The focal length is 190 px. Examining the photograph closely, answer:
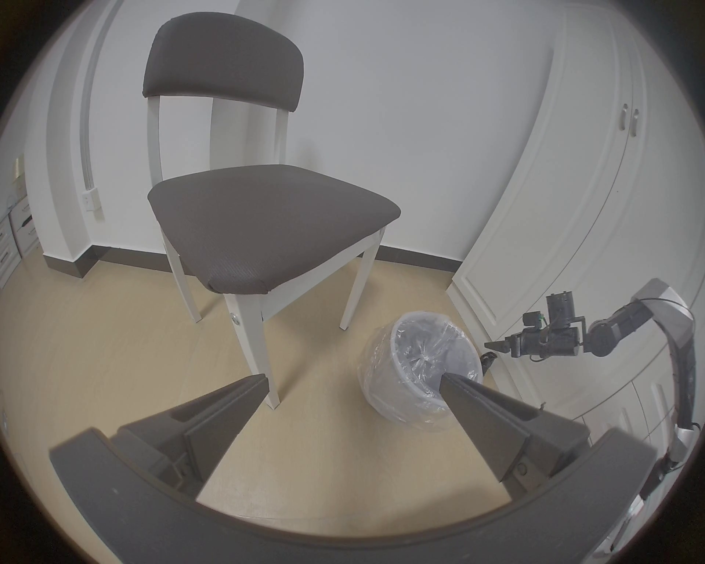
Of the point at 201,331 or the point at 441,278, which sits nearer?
the point at 201,331

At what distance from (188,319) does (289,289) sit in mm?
556

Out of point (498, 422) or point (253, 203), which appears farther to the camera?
point (253, 203)

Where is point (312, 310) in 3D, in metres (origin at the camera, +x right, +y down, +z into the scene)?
(-0.146, 0.100, 0.671)

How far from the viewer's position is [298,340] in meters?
0.568

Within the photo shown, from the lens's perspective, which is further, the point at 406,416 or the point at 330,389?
the point at 330,389

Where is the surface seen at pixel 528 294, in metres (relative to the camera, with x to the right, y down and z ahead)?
(0.622, 0.042, 0.522)

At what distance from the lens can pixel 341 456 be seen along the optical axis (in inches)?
13.80

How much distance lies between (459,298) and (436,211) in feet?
1.506

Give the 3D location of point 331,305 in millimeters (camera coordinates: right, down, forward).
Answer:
(-83, 86, 714)

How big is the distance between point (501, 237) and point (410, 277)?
49.5 cm

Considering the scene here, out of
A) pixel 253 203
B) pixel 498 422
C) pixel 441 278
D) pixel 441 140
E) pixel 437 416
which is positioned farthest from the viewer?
pixel 441 278

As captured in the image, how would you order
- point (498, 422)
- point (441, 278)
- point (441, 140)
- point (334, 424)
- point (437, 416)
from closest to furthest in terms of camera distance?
point (498, 422), point (437, 416), point (334, 424), point (441, 140), point (441, 278)

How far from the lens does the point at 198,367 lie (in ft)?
1.330

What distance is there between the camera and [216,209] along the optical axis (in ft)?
0.594

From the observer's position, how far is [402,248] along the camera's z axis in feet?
3.368

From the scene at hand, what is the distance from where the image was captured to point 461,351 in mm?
415

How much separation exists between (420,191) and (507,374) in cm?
86.3

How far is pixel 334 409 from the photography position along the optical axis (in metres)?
0.438

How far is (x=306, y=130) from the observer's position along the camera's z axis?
59.3cm

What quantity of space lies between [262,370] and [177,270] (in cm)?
37.0

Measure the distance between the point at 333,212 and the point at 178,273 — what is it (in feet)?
1.448

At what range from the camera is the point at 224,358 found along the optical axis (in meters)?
0.452
